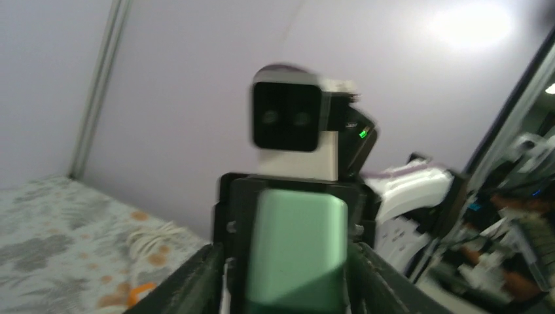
pixel (57, 260) or pixel (292, 267) nearer to camera Pixel (292, 267)
Guess how far pixel (423, 175) is from the lens. ~15.5 inches
Pixel (185, 257) is how far from the camera? ~27.1 inches
Camera-wise, pixel (293, 135) or pixel (161, 28), which is closer? Pixel (293, 135)
More than 20 inches between the camera and pixel (523, 55)? Yes or no? Yes
